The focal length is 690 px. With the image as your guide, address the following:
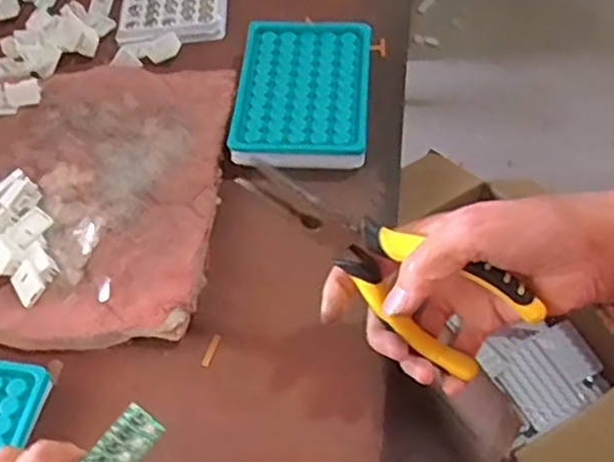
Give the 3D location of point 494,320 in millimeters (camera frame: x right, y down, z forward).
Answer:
(101, 49, 379)

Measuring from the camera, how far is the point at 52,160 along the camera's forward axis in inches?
19.90

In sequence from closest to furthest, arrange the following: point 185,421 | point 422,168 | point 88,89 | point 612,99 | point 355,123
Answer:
1. point 185,421
2. point 355,123
3. point 88,89
4. point 422,168
5. point 612,99

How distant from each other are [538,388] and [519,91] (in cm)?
67.4

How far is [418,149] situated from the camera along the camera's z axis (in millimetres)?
1511

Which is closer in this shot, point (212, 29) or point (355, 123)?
point (355, 123)

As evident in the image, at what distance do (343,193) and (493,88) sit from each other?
3.603 feet

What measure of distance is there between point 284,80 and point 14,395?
0.292 meters

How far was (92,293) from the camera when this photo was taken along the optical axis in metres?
0.433

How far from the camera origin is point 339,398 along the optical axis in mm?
400

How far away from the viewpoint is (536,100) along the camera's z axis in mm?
1468

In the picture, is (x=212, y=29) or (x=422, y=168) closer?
(x=212, y=29)

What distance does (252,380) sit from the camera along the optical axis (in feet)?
1.353

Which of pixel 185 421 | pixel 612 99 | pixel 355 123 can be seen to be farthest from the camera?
pixel 612 99

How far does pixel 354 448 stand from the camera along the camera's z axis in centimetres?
38.3

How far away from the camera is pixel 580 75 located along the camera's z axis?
150.3cm

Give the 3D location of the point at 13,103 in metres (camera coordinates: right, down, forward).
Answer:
(-0.230, -0.100, 0.535)

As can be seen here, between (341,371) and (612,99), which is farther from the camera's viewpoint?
(612,99)

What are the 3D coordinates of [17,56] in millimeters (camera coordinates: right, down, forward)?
(-247, -149, 582)

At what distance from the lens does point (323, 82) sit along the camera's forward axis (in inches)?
20.60

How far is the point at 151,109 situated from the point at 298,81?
0.117 m

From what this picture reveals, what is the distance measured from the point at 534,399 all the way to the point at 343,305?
2.676 feet

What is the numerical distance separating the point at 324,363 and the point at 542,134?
1170 millimetres
